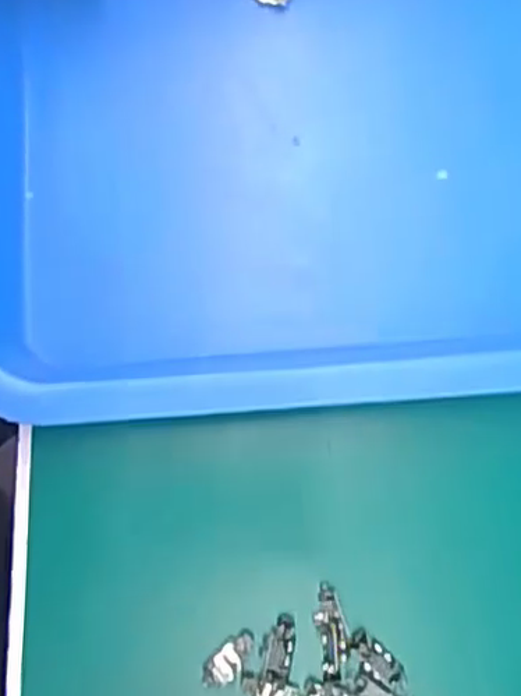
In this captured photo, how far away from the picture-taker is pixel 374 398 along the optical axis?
1.106ft

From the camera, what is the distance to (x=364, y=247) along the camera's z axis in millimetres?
381

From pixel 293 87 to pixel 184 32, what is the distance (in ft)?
0.22

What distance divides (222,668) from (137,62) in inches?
11.36

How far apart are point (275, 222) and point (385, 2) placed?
137mm

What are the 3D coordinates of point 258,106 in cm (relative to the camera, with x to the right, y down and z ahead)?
(-0.1, -12.4, 39.3)

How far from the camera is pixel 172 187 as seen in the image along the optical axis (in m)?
0.39

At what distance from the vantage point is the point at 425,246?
37.9 cm

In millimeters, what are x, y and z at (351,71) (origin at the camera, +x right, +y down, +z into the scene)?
(47, -144, 397)

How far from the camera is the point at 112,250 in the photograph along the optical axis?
38.5 centimetres

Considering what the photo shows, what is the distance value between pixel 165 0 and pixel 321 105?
104mm

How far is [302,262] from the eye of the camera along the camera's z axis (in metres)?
0.38

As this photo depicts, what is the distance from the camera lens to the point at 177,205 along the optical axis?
390 mm

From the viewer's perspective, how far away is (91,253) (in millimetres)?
384

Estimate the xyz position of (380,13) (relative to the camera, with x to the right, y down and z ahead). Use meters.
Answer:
(0.064, -0.178, 0.402)

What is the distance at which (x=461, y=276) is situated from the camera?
37.4cm
